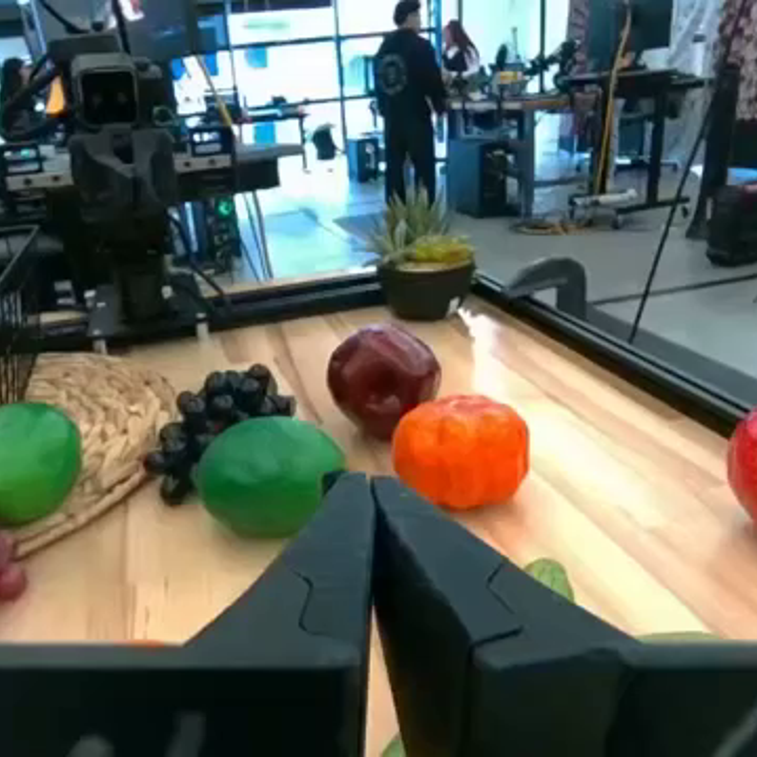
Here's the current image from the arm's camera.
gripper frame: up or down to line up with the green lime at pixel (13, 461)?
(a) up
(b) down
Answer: (b) down
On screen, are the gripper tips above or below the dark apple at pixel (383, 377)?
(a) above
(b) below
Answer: (b) below
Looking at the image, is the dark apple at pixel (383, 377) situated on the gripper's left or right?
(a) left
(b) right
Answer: (b) right
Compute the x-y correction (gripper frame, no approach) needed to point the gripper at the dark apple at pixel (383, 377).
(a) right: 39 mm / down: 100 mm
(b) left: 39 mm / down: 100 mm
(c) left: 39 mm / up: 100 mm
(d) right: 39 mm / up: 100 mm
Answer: (a) right: 39 mm / down: 100 mm
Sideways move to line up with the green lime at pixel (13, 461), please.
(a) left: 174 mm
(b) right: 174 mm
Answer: (a) left: 174 mm
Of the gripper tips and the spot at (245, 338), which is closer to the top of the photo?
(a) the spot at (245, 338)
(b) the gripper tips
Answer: (a) the spot at (245, 338)
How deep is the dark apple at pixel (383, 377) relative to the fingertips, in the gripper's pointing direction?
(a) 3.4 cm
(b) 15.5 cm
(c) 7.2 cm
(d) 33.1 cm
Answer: (d) 33.1 cm
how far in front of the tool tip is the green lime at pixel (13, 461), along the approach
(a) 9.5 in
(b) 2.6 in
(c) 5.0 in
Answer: (a) 9.5 in
